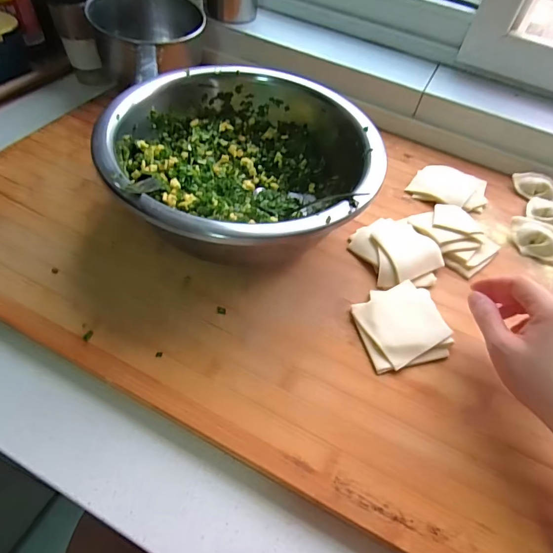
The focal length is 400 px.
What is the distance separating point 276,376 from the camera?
0.332 meters

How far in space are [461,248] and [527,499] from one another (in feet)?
0.770

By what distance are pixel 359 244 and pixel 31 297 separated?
1.036ft

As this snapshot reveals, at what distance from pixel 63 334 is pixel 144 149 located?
0.648 ft

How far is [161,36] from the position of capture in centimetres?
59.3

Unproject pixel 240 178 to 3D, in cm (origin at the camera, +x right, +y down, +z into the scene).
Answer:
(-3.9, -10.7, 43.1)

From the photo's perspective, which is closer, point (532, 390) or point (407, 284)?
point (532, 390)

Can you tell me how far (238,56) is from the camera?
622mm

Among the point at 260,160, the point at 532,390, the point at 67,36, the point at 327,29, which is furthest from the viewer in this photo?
the point at 327,29

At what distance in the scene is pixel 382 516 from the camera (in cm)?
27.4

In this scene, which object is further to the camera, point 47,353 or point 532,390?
point 47,353

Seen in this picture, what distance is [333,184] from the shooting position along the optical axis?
452 mm

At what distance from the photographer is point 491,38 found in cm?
56.2

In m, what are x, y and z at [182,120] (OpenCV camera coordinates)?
(-0.108, -0.180, 0.457)

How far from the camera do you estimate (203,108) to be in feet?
1.527

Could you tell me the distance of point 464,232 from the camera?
0.427m

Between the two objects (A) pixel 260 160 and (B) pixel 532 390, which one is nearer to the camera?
(B) pixel 532 390

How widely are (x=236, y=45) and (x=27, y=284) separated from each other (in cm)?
47.7

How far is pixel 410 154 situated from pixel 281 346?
0.364 metres

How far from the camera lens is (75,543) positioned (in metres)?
0.523

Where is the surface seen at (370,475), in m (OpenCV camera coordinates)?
(0.069, 0.146, 0.289)

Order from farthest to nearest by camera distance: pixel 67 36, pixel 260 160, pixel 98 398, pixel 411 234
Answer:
pixel 67 36 > pixel 260 160 > pixel 411 234 > pixel 98 398

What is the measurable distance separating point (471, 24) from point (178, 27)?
16.40 inches
